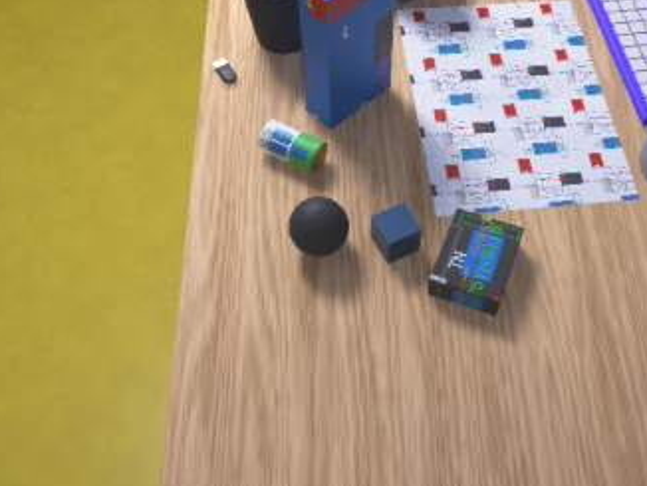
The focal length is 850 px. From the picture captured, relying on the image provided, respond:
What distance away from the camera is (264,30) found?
3.066 ft

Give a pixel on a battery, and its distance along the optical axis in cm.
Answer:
(292, 145), 85.3 cm

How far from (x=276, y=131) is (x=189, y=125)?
3.973ft

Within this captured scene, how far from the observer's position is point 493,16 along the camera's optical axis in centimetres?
99.1

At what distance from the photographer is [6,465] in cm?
160.2

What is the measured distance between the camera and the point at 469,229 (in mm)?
795

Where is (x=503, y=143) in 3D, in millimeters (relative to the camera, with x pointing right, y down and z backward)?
(189, -105, -886)

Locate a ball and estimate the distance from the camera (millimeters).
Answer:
(318,227), 773 millimeters

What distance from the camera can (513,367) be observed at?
0.747 m

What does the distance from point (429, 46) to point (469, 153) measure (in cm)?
15.9

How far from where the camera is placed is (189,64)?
2138mm

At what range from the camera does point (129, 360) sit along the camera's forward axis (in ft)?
5.602

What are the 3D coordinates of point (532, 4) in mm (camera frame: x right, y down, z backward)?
(249, -284, -1001)

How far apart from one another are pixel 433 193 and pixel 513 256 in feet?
0.388

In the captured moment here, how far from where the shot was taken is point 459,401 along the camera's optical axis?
732 millimetres
